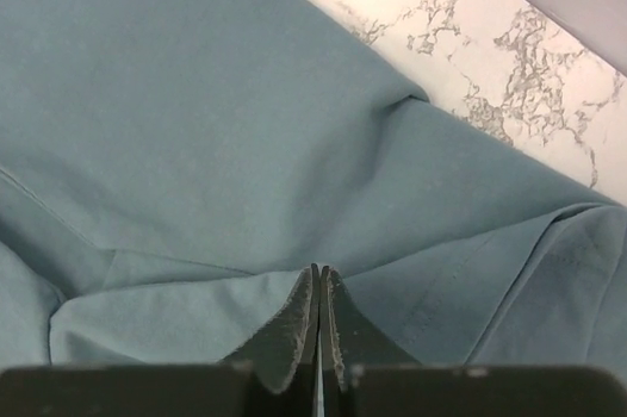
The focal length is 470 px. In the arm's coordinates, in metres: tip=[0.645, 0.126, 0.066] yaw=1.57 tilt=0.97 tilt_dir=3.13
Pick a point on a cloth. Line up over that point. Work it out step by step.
Cloth: at (174, 138)
Going straight down, the gripper lands at: (320, 279)
Gap right in the picture ~ -0.063 m
Gap up in the picture ~ 0.060 m
Picture right, in the arm's axes = (cos(yaw), sin(yaw)) = (cos(1.57), sin(1.57)) = (0.001, 1.000)
Picture up, in the arm's axes = (-sin(yaw), cos(yaw)) = (-1.000, 0.001)
Move = gap right * picture right + gap up * picture up = -0.063 * (0.001, 1.000) + 0.060 * (-1.000, 0.001) = (-0.060, -0.063) m
Goal = tip + move = (0.645, 0.126) + (-0.060, -0.063) = (0.585, 0.063) m
Length of the move = sqrt((-0.060)**2 + (-0.063)**2) = 0.087 m
Lined up already (within 0.02 m)? 0.087 >= 0.02, so no
